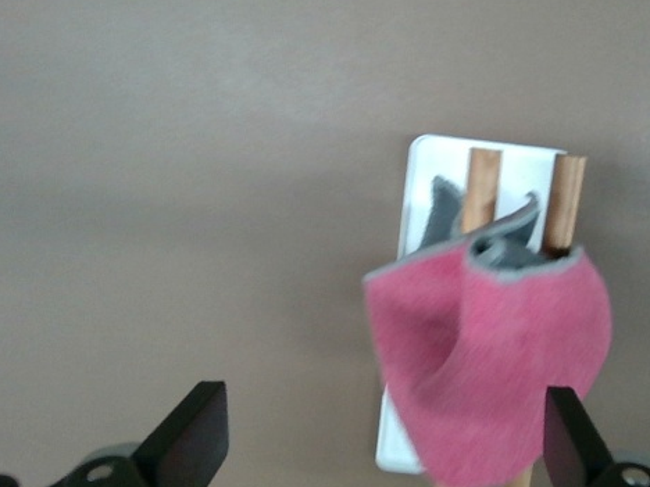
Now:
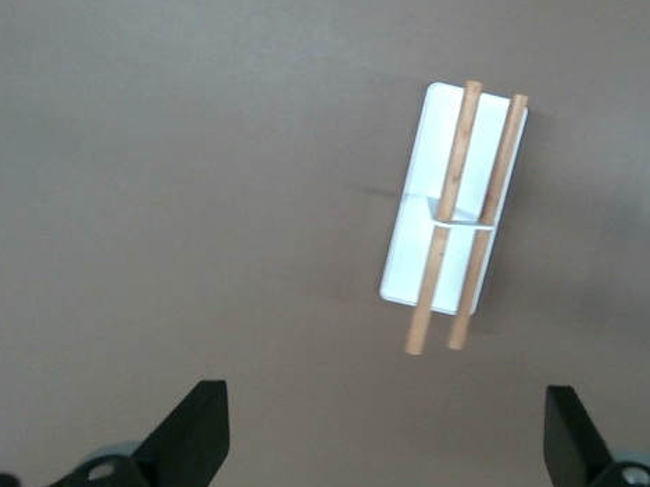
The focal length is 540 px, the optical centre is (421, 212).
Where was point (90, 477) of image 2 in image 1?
on the gripper
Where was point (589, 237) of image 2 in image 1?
out of view
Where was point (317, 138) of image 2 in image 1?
[250, 239]
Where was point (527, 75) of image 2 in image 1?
[565, 104]
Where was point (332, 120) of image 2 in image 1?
[270, 209]
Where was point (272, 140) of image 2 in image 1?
[183, 250]
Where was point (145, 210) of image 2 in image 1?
[8, 373]
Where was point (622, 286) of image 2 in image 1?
out of view
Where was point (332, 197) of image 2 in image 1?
[286, 325]
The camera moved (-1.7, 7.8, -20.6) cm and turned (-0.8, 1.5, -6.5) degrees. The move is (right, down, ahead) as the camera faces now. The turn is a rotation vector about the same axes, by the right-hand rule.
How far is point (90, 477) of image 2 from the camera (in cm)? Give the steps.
In image 1: it moves with the camera, so can't triangulate
Depth ≈ 10.3 cm
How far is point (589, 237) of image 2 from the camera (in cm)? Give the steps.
In image 1: out of view, so can't triangulate
Depth ≈ 59.0 cm
